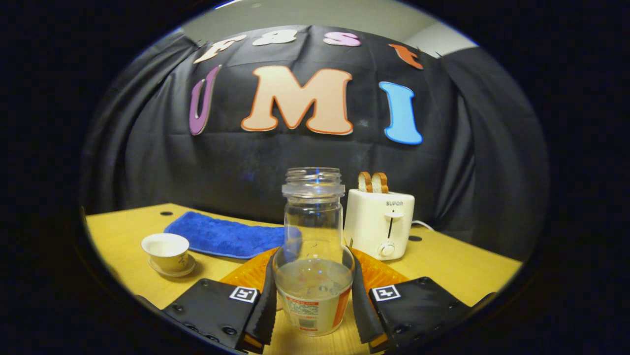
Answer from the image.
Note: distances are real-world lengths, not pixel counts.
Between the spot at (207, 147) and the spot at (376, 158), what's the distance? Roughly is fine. 63 cm
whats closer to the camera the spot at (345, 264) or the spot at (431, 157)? the spot at (345, 264)
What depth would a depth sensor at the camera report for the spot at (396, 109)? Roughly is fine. 49 cm
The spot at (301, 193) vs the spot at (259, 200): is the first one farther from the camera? nope
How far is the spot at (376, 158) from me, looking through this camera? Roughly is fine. 51 cm
